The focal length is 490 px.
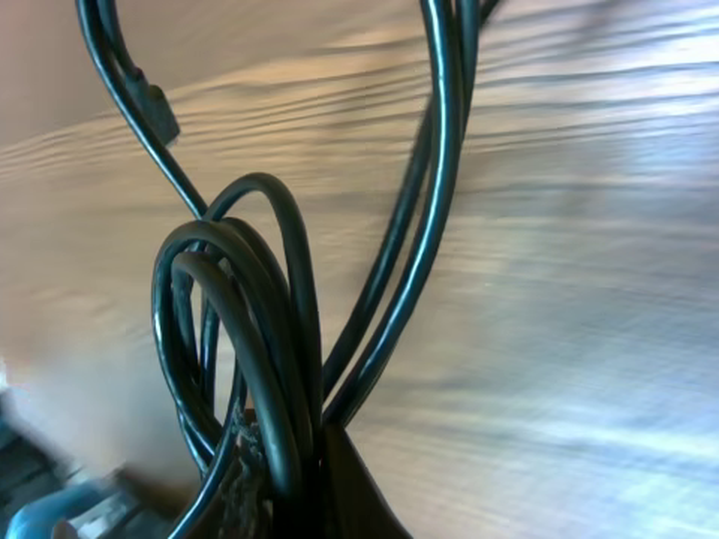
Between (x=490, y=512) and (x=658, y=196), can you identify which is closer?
(x=658, y=196)

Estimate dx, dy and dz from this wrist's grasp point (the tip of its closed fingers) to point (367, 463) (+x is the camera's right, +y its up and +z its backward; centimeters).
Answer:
(1.4, -8.0, -19.4)

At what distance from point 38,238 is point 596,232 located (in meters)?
0.532

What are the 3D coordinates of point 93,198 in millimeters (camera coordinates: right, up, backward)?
(-228, 61, -396)

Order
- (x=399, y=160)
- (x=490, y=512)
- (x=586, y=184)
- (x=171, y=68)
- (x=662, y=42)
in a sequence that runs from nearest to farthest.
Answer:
1. (x=662, y=42)
2. (x=586, y=184)
3. (x=399, y=160)
4. (x=490, y=512)
5. (x=171, y=68)

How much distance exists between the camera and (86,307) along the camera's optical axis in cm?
46.5

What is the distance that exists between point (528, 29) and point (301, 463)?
0.171 meters

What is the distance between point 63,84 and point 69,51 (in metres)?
0.030

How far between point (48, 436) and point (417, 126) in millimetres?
718

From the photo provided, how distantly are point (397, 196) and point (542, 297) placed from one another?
7.6 cm

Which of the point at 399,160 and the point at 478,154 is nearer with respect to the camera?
the point at 478,154

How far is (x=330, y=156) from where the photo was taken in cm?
24.4

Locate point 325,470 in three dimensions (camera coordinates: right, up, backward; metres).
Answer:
(-0.005, -0.030, -0.073)

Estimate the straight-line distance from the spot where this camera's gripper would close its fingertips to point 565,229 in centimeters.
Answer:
13.9

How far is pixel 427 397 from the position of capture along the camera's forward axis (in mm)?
250

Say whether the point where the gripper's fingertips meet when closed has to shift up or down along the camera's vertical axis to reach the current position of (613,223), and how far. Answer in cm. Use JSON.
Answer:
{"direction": "up", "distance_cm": 5.1}

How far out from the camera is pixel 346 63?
0.224m

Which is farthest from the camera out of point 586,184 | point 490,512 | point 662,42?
point 490,512

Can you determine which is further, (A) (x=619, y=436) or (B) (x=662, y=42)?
(A) (x=619, y=436)

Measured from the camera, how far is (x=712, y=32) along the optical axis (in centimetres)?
15.3

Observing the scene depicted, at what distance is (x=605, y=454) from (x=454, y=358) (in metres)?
0.070

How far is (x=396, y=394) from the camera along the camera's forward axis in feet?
0.858

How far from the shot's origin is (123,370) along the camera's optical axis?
44.9 centimetres

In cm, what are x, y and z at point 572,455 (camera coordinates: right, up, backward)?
(9.0, -7.9, -21.5)

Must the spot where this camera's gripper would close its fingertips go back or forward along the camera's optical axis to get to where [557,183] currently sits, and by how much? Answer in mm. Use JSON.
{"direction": "forward", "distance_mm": 94}

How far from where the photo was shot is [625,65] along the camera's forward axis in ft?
0.548

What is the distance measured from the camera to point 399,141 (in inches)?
8.67
